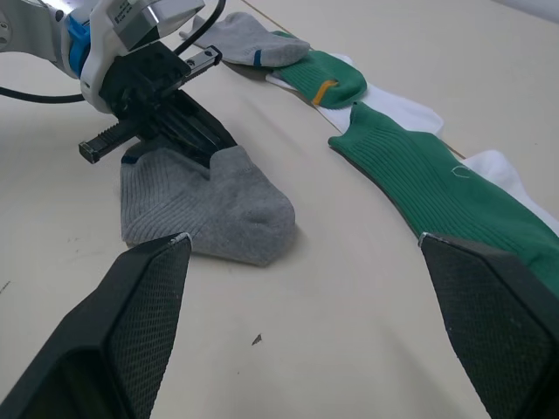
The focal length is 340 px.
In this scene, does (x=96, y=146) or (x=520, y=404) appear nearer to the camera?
(x=520, y=404)

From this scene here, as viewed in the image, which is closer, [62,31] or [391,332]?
[391,332]

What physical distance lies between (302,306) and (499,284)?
0.131 m

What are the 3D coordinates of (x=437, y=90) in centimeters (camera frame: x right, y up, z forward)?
(16.9, 12.6, 36.2)

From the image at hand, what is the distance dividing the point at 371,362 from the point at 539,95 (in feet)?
1.185

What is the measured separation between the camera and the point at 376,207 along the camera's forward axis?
9.53 inches

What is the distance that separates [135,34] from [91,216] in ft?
0.400

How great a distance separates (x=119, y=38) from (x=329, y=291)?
0.633ft

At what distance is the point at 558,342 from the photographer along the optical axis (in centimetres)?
5.6

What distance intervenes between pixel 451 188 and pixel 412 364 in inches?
4.84

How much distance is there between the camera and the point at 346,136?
0.286 metres

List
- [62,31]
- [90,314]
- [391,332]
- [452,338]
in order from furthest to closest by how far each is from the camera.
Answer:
[62,31] > [391,332] > [452,338] > [90,314]

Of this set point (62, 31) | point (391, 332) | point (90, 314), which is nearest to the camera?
point (90, 314)

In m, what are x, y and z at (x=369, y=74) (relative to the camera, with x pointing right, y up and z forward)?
(0.101, 0.150, 0.382)

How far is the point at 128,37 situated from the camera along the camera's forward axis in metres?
0.198

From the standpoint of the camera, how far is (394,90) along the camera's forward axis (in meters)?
0.358

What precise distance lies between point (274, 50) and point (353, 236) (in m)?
0.226

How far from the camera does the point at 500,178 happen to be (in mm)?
251

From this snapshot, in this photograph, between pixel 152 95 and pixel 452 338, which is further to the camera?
pixel 152 95

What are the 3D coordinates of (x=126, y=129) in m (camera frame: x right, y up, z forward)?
(-0.103, 0.053, 0.228)

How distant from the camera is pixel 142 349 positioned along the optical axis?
68mm

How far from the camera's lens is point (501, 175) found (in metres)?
0.253

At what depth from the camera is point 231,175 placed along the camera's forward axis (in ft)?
0.735
